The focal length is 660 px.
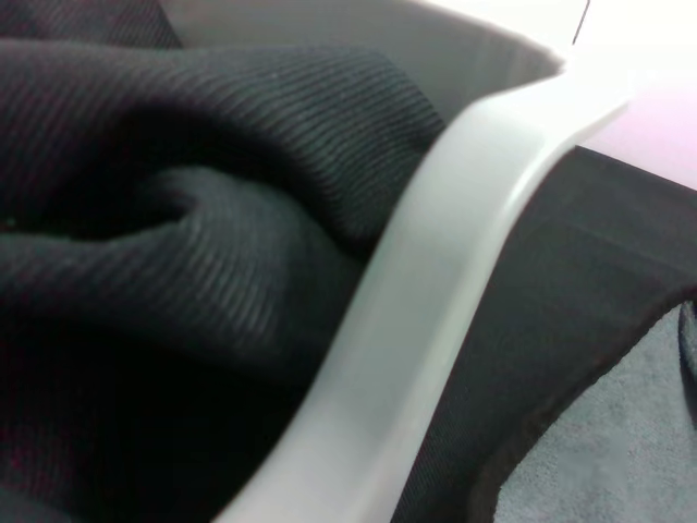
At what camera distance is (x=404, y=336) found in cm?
5.4

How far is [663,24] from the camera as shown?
708 mm

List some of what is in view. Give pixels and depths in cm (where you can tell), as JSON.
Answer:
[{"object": "plain black cloth", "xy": [185, 252], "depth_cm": 6.1}, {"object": "towel", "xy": [610, 436]}]

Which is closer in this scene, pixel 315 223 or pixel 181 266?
pixel 181 266

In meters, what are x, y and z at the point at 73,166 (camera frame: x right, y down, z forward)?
(-0.032, -0.012, 0.080)

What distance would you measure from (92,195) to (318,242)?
2.9 cm

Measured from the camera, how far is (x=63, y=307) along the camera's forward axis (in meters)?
0.06

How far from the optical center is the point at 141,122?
0.261ft

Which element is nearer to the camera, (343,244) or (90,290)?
(90,290)

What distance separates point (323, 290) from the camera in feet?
0.28

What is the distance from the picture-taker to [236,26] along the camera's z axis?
0.487ft

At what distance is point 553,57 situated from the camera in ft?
0.31

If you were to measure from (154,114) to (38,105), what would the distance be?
0.01m

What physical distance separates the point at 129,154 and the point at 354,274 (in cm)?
3.5

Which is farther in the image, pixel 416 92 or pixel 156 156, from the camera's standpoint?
pixel 416 92

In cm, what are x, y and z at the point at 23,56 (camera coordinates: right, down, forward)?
(-3.7, -2.4, 7.7)

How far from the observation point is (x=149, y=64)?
3.15 inches
